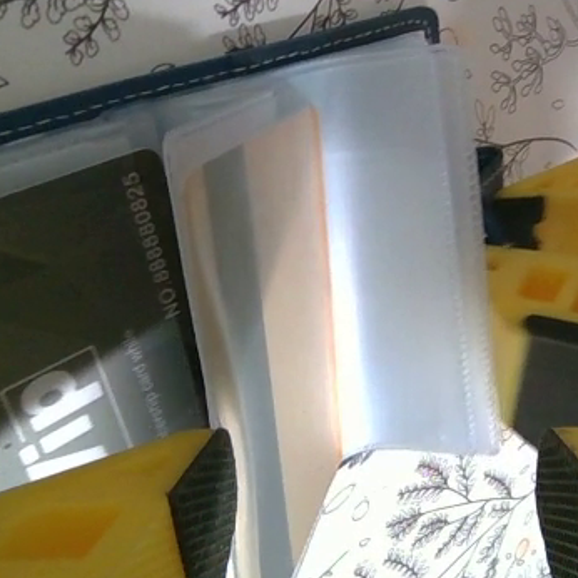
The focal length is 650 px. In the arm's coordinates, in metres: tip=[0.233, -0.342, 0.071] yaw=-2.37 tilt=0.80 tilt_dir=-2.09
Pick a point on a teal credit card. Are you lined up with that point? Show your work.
Teal credit card: at (14, 339)
Where the gripper would land if lowered straight down: (254, 379)
Error right in the image ≈ -0.035 m
Error up in the image ≈ 0.017 m
Image right, in the arm's axes = (cos(yaw), sin(yaw)) = (cos(-2.37), sin(-2.37)) = (-0.717, -0.697)
Image up, in the arm's axes = (-sin(yaw), cos(yaw)) = (0.697, -0.717)
Move = error right × image right + error up × image up = -0.035 × (-0.717, -0.697) + 0.017 × (0.697, -0.717) = (0.037, 0.012) m
Target = tip + move = (0.233, -0.342) + (0.037, 0.012) = (0.270, -0.330) m
Distance to move = √(0.037² + 0.012²) = 0.039 m
Lined up (within 0.02 m)? 0.039 ≥ 0.02, so no
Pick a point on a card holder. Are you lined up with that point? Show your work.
Card holder: at (319, 156)
Where the gripper would land if lowered straight down: (254, 379)
Error right in the image ≈ 0.026 m
Error up in the image ≈ 0.037 m
Image right, in the arm's axes = (cos(yaw), sin(yaw)) = (cos(-2.37), sin(-2.37)) = (-0.717, -0.697)
Image up, in the arm's axes = (-sin(yaw), cos(yaw)) = (0.697, -0.717)
Move = error right × image right + error up × image up = 0.026 × (-0.717, -0.697) + 0.037 × (0.697, -0.717) = (0.007, -0.045) m
Target = tip + move = (0.233, -0.342) + (0.007, -0.045) = (0.240, -0.387) m
Distance to move = √(0.007² + (-0.045)²) = 0.046 m
Lined up (within 0.02 m)? 0.046 ≥ 0.02, so no
